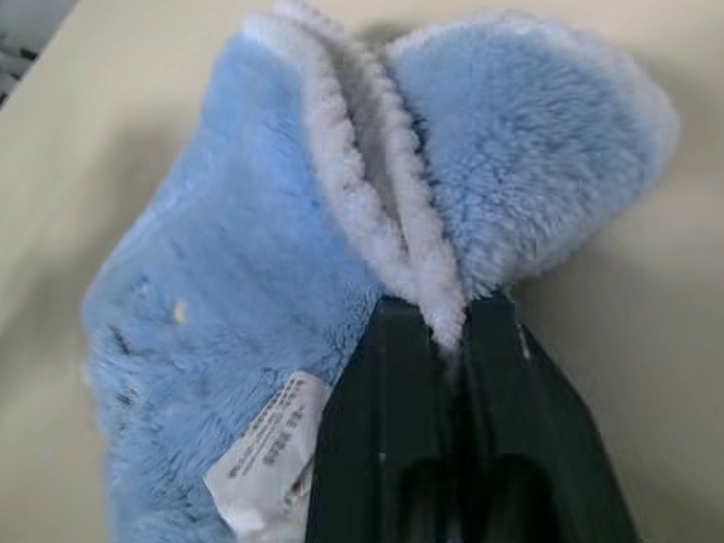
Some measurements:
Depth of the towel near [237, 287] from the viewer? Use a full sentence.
From the lens, the towel near [237, 287] is about 0.121 meters away.
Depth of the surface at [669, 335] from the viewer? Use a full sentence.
From the lens, the surface at [669, 335] is about 0.082 meters away.
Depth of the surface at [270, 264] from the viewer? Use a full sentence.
From the lens, the surface at [270, 264] is about 0.115 meters away.
